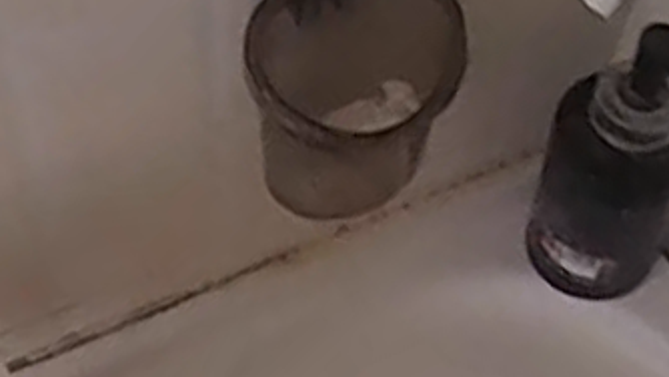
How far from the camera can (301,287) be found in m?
0.71

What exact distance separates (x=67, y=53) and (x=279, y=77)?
0.11m

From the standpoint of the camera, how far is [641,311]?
0.72 m

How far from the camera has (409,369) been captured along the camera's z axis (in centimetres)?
70.4

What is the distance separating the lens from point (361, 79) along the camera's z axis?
0.58 metres

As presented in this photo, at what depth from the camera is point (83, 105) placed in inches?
20.72

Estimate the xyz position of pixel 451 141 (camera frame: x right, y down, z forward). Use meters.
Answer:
(0.072, -0.029, 0.739)

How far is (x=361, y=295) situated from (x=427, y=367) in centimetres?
5.8

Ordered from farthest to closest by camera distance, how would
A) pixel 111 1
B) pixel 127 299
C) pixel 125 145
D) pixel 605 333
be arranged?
1. pixel 605 333
2. pixel 127 299
3. pixel 125 145
4. pixel 111 1

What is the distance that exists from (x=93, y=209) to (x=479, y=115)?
0.27 m

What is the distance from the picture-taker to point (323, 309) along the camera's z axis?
0.71m

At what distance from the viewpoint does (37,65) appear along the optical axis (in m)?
0.49

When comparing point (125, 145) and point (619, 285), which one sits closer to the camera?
point (125, 145)

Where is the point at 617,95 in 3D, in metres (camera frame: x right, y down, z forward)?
(0.144, -0.047, 0.611)

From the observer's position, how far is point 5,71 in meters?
0.48

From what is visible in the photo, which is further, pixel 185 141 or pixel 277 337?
pixel 277 337

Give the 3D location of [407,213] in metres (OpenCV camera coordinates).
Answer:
(0.044, 0.015, 0.725)

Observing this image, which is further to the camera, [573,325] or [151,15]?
[573,325]

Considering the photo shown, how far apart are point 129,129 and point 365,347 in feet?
0.73

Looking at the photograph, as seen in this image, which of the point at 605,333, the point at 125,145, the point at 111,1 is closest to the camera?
the point at 111,1

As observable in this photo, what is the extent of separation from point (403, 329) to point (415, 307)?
0.050 ft

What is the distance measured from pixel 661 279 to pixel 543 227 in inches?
3.88

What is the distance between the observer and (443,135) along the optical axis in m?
0.74
